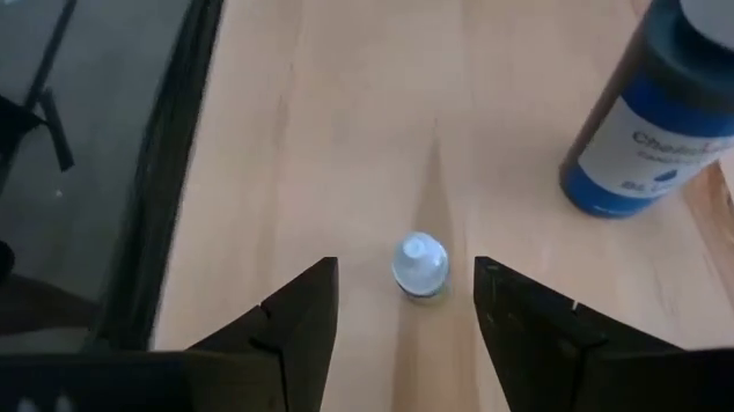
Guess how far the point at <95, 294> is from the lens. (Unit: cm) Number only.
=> 17.2
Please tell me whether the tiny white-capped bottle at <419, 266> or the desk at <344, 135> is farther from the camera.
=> desk
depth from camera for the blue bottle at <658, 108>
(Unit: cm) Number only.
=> 8.7
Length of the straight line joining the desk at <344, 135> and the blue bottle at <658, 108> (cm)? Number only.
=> 12.2
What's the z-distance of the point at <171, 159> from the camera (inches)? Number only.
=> 7.7
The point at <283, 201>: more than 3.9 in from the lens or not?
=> Yes.
